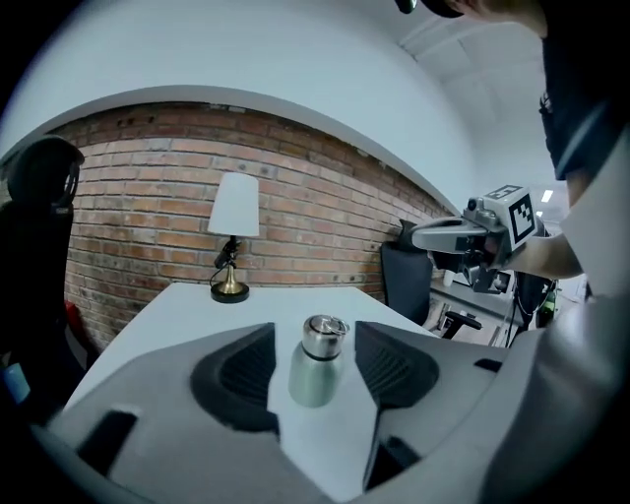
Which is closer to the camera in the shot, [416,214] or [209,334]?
[209,334]

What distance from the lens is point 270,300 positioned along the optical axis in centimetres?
48.0

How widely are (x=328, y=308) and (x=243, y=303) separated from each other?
0.281 m

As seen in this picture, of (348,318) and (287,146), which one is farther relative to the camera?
(287,146)

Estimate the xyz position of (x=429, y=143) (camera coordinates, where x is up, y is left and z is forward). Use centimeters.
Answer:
(71.5, -73.6, 70.8)

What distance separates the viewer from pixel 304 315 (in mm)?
429

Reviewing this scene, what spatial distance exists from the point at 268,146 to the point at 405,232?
2.496 ft

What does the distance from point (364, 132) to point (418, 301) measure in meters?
0.977

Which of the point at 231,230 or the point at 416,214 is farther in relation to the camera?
the point at 416,214

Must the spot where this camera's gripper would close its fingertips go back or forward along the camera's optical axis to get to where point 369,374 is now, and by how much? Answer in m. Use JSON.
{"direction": "back", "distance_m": 0.035}

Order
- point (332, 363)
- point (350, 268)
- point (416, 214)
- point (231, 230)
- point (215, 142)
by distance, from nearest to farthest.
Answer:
point (332, 363) → point (231, 230) → point (215, 142) → point (350, 268) → point (416, 214)

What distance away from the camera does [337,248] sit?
706 mm

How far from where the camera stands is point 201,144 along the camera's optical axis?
39.3 cm

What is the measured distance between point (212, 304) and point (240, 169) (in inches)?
18.65

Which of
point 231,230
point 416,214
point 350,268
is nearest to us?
point 231,230

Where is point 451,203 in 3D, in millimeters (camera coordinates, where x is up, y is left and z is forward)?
(396, -1091, 940)

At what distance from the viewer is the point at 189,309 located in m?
0.316

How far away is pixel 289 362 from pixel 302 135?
773 mm

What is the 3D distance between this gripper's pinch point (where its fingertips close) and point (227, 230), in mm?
368

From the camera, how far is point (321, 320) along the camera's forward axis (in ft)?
0.562

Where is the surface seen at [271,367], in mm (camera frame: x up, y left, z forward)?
(-75, 30, 80)

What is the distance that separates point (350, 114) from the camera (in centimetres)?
46.3

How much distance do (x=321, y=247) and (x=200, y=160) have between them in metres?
0.602

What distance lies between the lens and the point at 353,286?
0.795 m

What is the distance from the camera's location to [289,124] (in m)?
0.508

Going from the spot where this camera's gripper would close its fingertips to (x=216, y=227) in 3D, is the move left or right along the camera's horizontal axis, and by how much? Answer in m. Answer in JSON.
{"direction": "left", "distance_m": 0.281}

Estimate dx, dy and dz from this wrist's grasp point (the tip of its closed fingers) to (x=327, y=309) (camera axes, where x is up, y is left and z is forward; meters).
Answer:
(-0.146, -0.026, 0.380)
